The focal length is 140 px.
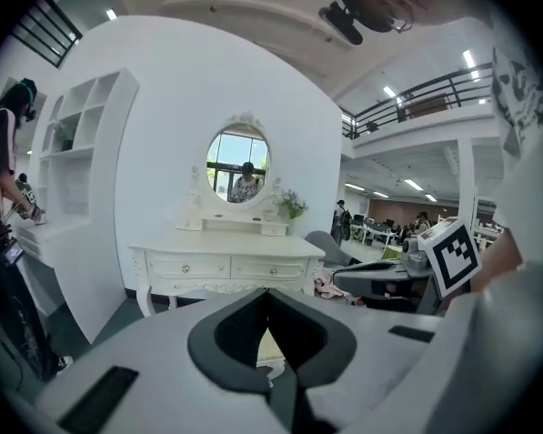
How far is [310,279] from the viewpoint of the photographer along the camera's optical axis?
705 millimetres

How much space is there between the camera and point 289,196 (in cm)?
98.9

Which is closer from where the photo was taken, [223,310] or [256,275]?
[223,310]

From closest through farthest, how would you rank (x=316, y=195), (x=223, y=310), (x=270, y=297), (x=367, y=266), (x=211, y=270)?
(x=223, y=310)
(x=270, y=297)
(x=367, y=266)
(x=211, y=270)
(x=316, y=195)

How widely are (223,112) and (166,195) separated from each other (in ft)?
2.197

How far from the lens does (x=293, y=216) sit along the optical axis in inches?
39.51

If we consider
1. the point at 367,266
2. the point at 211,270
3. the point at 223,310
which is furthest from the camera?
the point at 211,270

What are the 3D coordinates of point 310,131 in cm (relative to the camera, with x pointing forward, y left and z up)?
(96.9, -30.8, 67.1)

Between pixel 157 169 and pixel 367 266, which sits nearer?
pixel 367 266

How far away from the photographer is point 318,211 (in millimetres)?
1092

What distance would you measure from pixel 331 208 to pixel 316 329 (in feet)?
3.893

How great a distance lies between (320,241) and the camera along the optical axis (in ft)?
3.537

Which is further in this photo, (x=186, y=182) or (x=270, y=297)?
(x=186, y=182)

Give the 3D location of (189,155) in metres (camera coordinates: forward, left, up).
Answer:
(0.770, 0.525, 0.406)

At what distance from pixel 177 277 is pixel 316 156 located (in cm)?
119.4

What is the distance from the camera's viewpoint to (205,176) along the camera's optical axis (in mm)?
829

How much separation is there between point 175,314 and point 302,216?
103.6 centimetres

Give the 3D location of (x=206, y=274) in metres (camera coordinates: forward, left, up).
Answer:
(0.551, 0.288, -0.256)

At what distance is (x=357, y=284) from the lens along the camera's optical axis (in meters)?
0.155

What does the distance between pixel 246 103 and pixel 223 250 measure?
97.6 centimetres

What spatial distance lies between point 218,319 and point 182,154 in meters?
0.998

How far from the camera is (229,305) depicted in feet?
0.236

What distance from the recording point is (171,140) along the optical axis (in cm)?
71.1
